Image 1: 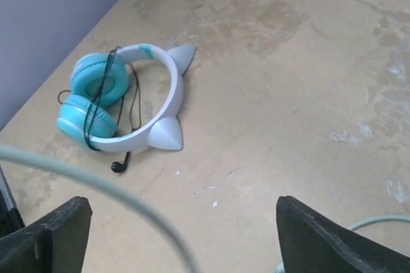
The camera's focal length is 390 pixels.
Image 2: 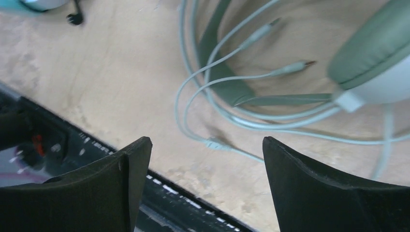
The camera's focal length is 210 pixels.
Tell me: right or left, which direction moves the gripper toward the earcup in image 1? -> Left.
